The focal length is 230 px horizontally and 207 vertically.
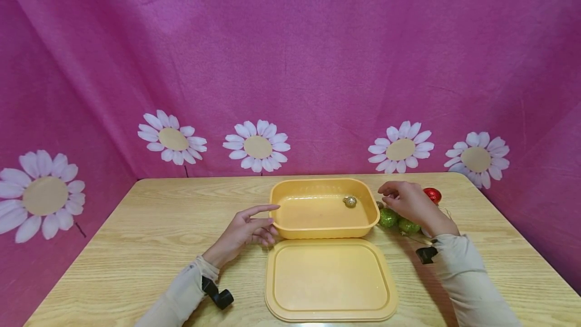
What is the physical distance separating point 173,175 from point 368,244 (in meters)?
0.589

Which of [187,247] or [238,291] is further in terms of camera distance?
[187,247]

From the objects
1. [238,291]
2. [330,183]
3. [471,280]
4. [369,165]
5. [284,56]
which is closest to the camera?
[471,280]

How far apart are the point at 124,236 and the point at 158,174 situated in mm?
225

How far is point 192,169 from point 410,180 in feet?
2.133

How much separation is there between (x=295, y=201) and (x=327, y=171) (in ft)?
0.512

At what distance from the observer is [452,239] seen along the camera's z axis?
366mm

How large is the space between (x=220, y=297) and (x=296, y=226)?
0.216 m

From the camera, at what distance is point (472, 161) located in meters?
0.647

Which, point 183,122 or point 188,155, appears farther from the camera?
point 188,155

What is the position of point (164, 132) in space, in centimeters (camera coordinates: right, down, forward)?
(-32.5, -9.1, 60.1)

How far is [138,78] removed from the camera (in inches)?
19.55

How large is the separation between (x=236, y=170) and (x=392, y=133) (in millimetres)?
455

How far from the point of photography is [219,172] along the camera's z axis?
698mm

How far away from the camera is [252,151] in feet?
2.127

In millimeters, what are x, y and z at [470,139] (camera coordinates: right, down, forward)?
(504, -74, 623)

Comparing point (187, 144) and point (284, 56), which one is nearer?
point (284, 56)

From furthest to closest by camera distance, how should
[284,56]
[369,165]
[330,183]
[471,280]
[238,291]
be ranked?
[369,165] → [330,183] → [284,56] → [238,291] → [471,280]

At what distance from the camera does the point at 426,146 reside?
62.8 centimetres

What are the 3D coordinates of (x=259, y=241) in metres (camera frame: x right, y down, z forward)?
(-0.062, 0.191, 0.506)

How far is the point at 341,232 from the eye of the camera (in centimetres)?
51.1

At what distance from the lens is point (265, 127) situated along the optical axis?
1.956 feet

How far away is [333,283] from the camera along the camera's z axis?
1.421 feet
